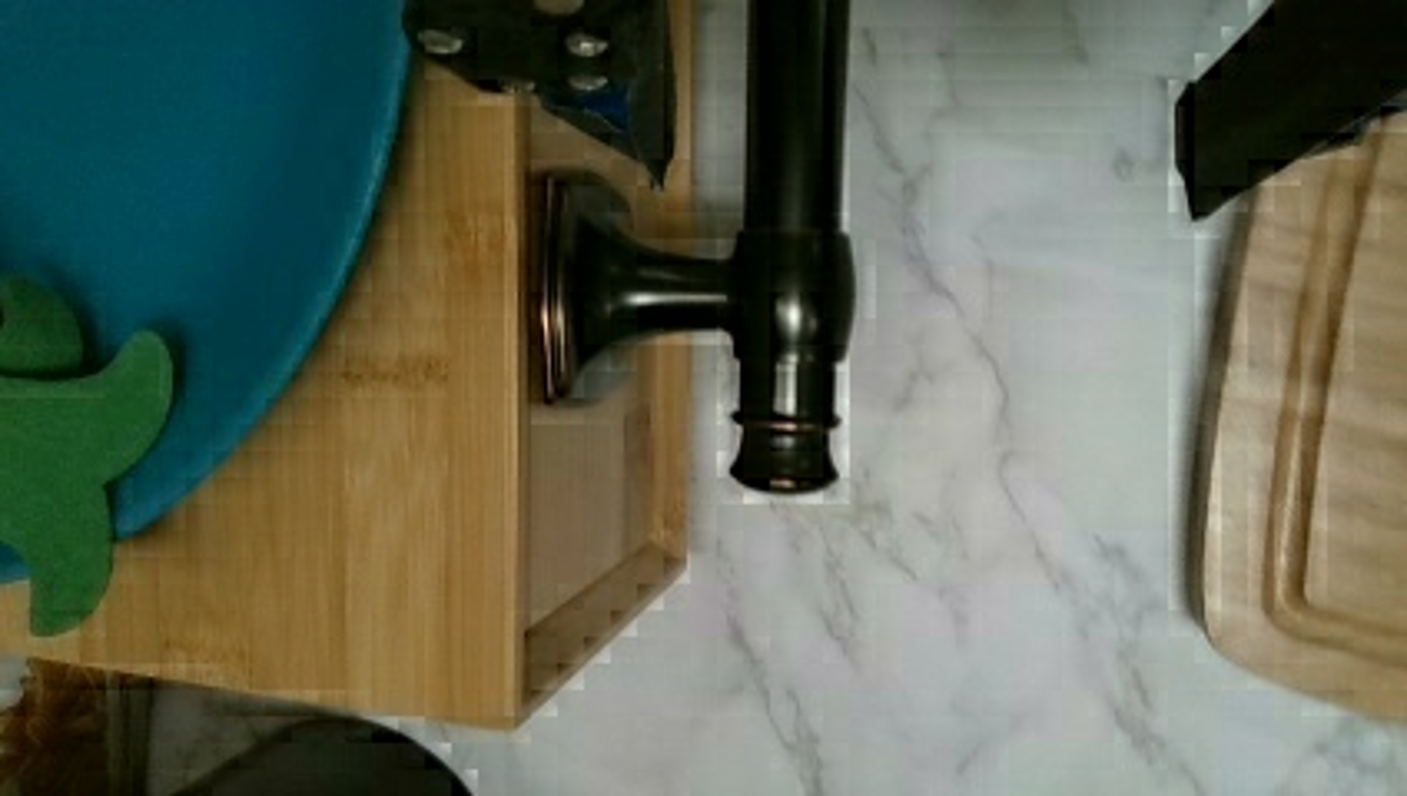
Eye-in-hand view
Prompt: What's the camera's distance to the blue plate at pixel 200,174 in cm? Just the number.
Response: 19.8

